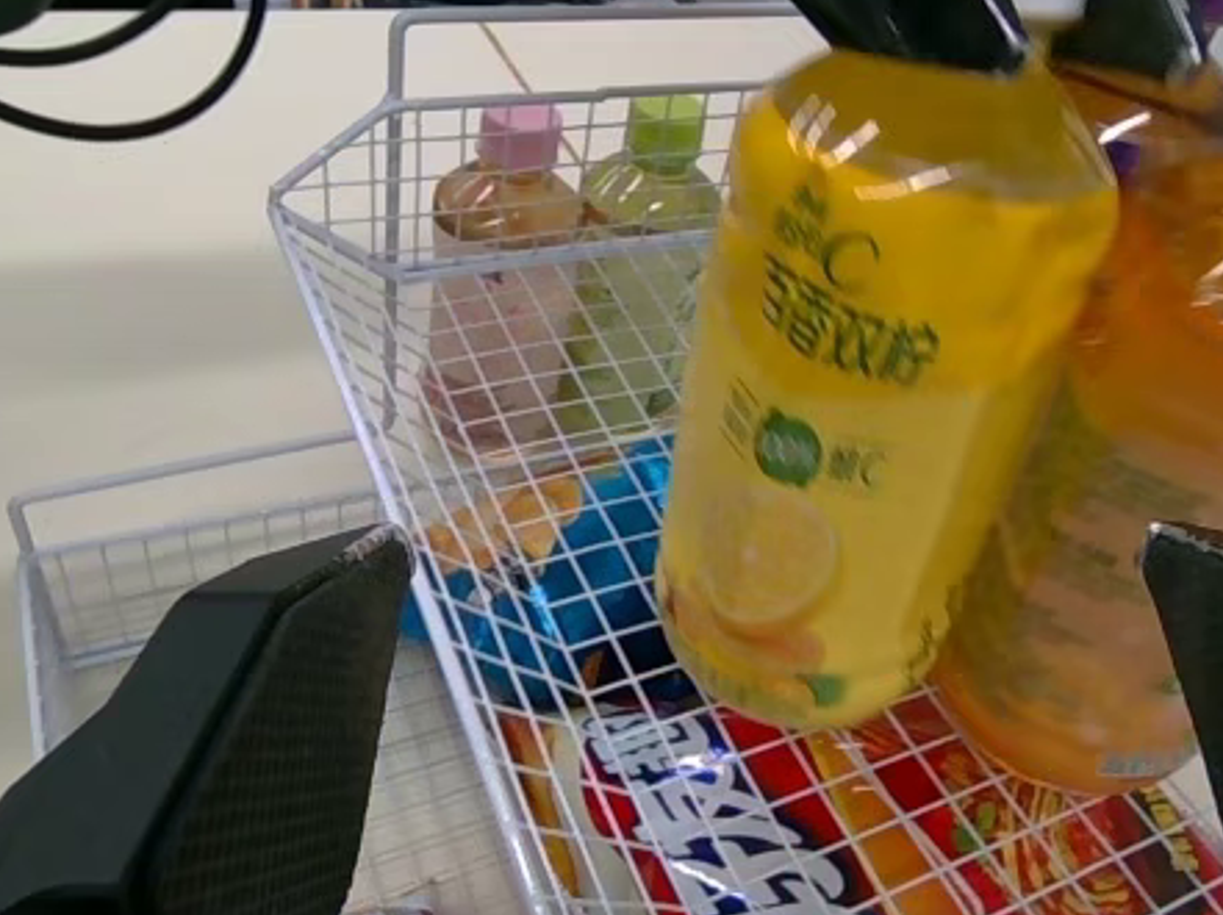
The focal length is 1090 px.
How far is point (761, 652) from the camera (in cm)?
21.6
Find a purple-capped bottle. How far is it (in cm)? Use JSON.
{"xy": [1149, 120], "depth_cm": 19.2}
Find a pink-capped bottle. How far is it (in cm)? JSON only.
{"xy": [503, 209], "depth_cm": 41.5}
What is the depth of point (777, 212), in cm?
16.0
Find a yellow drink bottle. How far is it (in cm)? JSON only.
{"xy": [922, 214], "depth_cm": 14.9}
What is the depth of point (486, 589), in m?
0.316
